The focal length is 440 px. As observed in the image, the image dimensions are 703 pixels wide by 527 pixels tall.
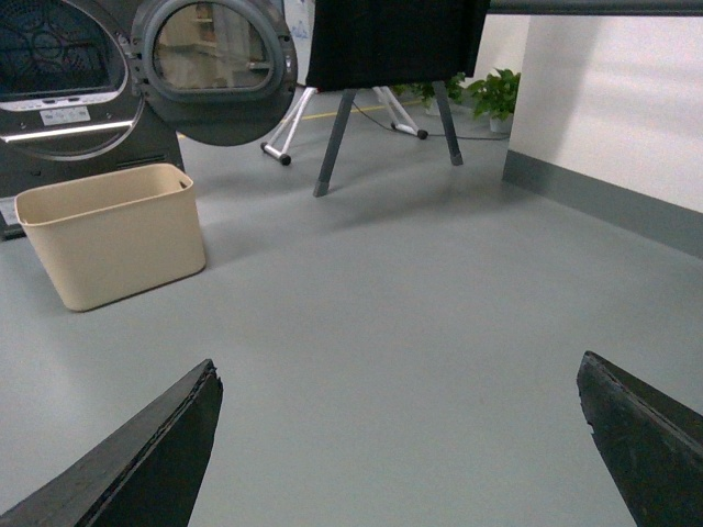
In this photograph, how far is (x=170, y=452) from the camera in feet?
0.255

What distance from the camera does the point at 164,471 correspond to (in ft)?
0.250

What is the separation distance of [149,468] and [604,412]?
0.087 m

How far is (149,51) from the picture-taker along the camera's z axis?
1185 millimetres

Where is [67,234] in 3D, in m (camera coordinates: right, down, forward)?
(-0.608, -0.074, 0.926)

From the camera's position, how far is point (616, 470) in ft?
0.284

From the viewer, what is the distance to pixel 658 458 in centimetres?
7.6

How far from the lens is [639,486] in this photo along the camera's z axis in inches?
3.19

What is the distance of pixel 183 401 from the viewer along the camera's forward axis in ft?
0.274

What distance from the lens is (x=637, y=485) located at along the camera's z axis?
0.082 meters

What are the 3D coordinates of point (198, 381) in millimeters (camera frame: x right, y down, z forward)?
(-32, 23, 90)

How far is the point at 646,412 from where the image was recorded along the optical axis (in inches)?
3.08

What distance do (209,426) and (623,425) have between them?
8.4 cm

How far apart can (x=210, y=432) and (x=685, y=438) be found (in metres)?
0.089

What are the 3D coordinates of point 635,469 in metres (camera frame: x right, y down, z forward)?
(0.054, 0.038, 0.082)
